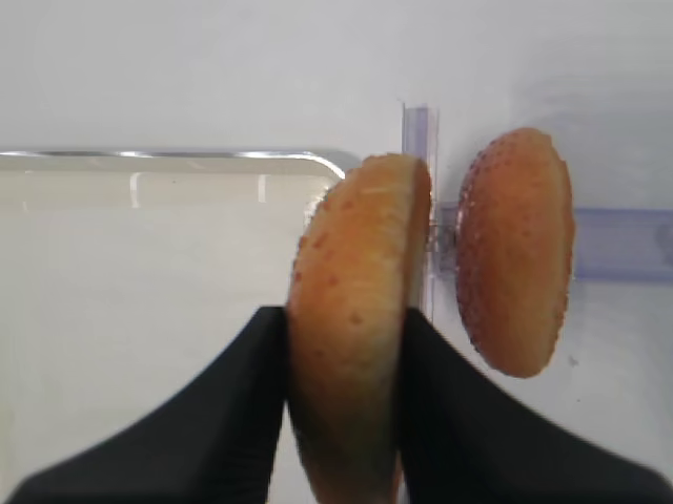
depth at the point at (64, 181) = 30.2 cm.
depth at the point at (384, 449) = 10.0 cm.
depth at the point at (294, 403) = 10.6 cm.
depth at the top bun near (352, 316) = 9.4 cm.
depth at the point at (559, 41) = 23.7 cm.
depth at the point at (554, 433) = 6.9 cm.
